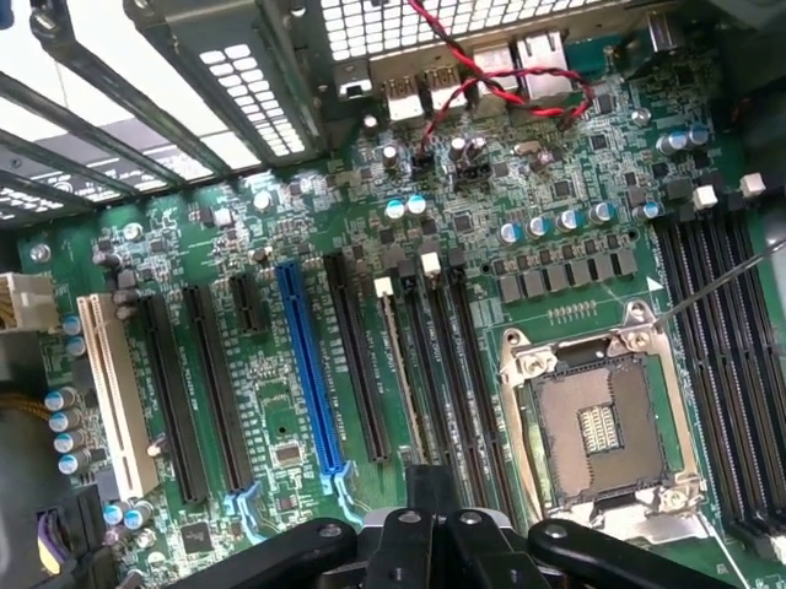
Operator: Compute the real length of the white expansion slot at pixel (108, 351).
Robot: 8.4 centimeters
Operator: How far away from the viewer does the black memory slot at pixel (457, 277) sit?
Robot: 19.9 centimeters
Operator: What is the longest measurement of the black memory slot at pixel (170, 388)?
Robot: 8.9 centimeters
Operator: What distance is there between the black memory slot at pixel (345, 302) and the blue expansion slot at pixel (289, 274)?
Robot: 2.7 centimeters
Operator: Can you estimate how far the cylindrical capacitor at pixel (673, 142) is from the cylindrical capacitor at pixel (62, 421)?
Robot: 28.4 centimeters
